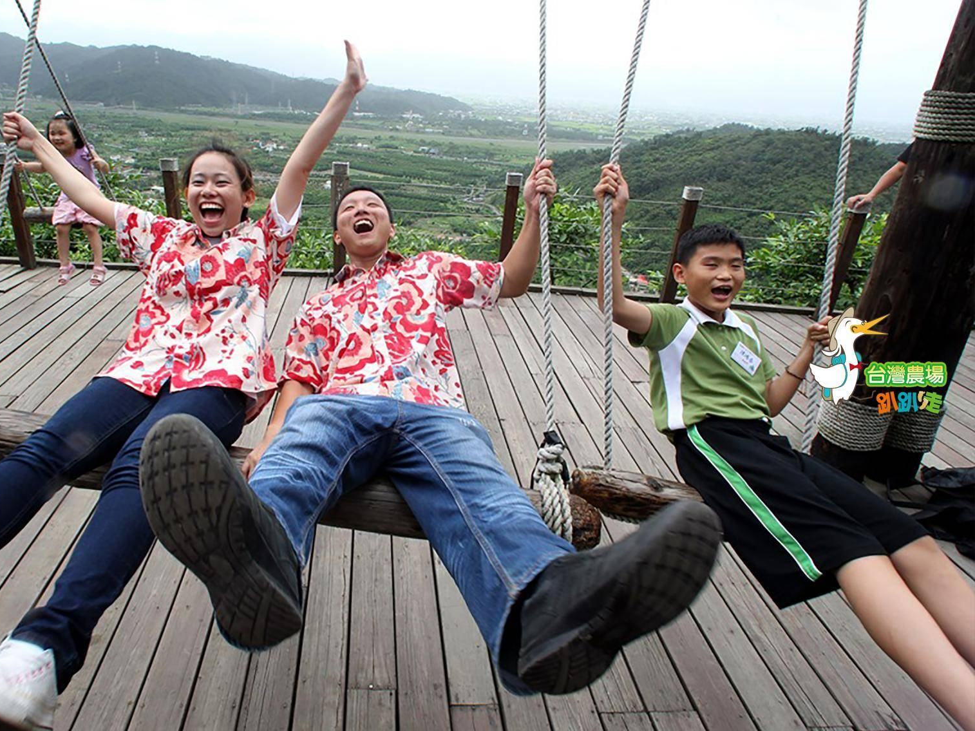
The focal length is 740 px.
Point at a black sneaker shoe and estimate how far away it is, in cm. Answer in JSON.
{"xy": [221, 533], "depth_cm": 90.1}
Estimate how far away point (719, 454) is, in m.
1.440
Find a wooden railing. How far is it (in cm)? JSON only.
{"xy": [337, 188], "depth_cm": 401.2}
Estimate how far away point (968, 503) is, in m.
2.156
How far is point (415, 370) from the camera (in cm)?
149.0
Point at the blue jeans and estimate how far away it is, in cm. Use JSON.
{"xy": [20, 500], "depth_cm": 120.1}
